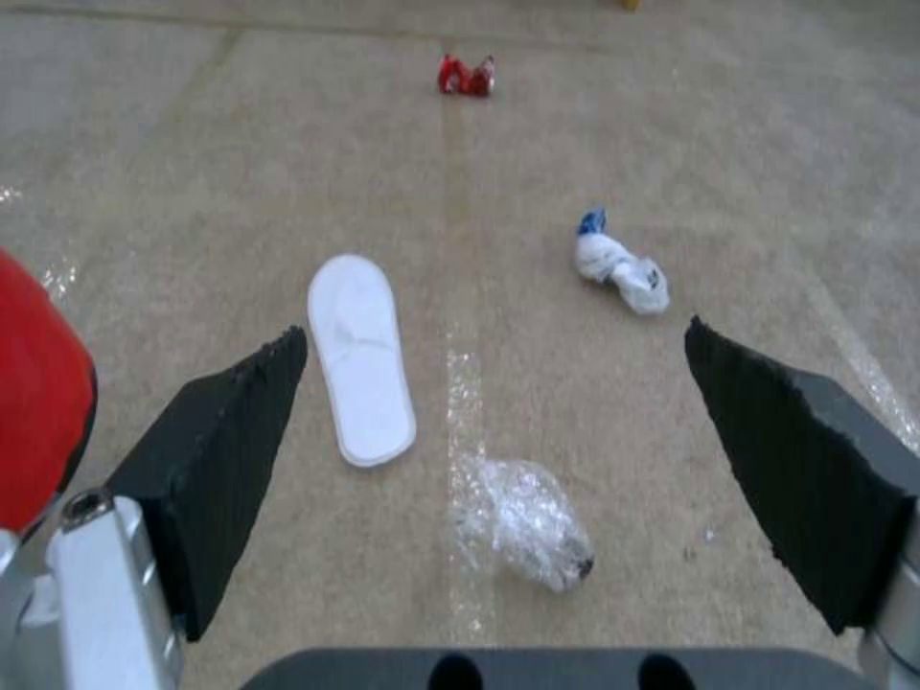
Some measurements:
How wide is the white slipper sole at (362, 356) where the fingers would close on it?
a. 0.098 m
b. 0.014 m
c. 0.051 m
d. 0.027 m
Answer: a
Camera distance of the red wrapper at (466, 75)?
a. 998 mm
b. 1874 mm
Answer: a
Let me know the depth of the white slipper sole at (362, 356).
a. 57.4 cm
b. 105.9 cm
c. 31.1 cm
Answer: a
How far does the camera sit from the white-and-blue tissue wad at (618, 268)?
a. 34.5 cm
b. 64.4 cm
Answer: b
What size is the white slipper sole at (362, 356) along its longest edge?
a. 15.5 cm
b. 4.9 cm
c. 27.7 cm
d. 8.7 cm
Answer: c
